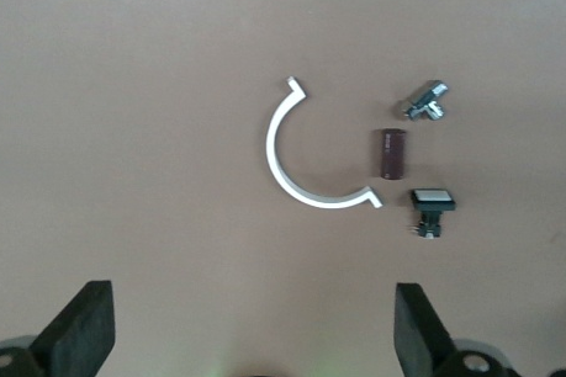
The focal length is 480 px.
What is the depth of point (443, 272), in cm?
65.2
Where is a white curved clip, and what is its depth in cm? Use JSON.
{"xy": [297, 94], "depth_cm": 59.1}
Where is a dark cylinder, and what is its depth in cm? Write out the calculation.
Pixel: (393, 137)
Endpoints: (392, 179), (394, 129)
Span in pixels = sqrt((394 - 392)^2 + (179 - 129)^2) = 50 px
Real span: about 6.4 cm
Distance from the camera = focal length * real span / span in pixels = 480 * 6.4 / 50 = 61.4 cm
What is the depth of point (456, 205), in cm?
63.1
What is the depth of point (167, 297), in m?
0.680
